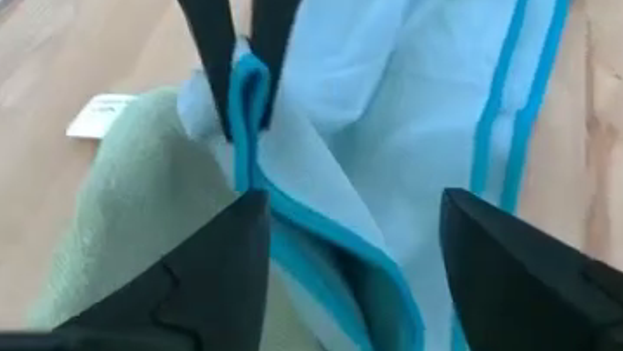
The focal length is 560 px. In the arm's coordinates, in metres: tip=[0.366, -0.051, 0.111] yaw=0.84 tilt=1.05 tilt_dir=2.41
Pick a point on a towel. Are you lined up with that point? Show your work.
Towel: at (431, 25)
Where the gripper would land if lowered straight down: (346, 327)
Gap right in the picture ≈ 0.057 m
Gap up in the picture ≈ 0.184 m
Picture right, in the arm's axes = (cos(yaw), sin(yaw)) = (cos(0.84), sin(0.84)) = (0.667, 0.745)
Picture up, in the arm's axes = (-sin(yaw), cos(yaw)) = (-0.745, 0.667)
Move = gap right * picture right + gap up * picture up = 0.057 * (0.667, 0.745) + 0.184 * (-0.745, 0.667) = (-0.099, 0.165) m
Goal = tip + move = (0.366, -0.051) + (-0.099, 0.165) = (0.267, 0.114) m
Length of the move = sqrt((-0.099)^2 + 0.165^2) = 0.192 m
Lined up (within 0.02 m)? 0.192 >= 0.02, so no
